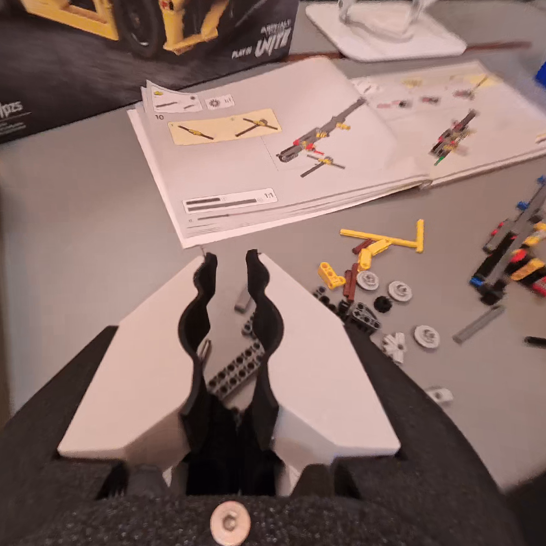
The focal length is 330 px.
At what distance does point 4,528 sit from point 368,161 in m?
0.38

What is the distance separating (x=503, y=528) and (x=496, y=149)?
47.5 cm

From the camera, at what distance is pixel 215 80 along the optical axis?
1.332 feet

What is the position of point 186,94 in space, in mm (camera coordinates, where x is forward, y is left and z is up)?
(375, 101, 198)

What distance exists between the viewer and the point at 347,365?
0.08m

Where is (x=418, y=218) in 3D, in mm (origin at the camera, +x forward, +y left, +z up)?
(342, -137, 50)

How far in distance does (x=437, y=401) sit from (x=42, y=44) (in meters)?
0.40

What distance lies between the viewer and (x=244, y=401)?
207 mm

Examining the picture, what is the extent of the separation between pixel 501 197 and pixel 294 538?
43.1 cm

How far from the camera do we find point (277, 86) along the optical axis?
392mm

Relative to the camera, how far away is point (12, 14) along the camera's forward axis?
0.24 m

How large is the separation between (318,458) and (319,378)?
0.064 feet

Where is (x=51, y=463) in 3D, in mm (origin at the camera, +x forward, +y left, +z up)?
(54, 42, -36)

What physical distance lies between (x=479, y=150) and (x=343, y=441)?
45.5cm

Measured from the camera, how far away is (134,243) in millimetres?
255

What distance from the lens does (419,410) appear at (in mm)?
74

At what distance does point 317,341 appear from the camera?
92 millimetres

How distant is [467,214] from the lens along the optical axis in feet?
1.18
